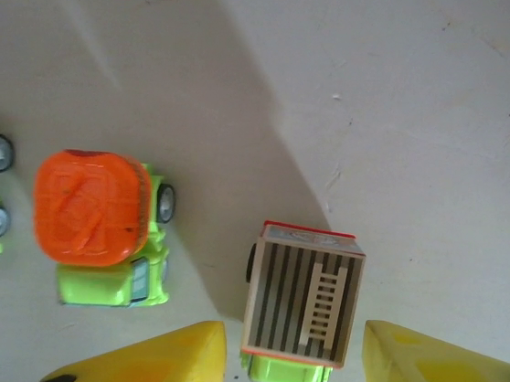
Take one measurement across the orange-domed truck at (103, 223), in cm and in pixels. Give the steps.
True size ~ 4.1 cm
Opposite edges: (101, 305), (106, 153)
Size in pixels = sqrt((106 - 101)**2 + (305 - 153)**2) = 152 px
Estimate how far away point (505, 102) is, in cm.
11.6
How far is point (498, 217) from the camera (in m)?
0.12
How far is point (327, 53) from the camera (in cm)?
11.6
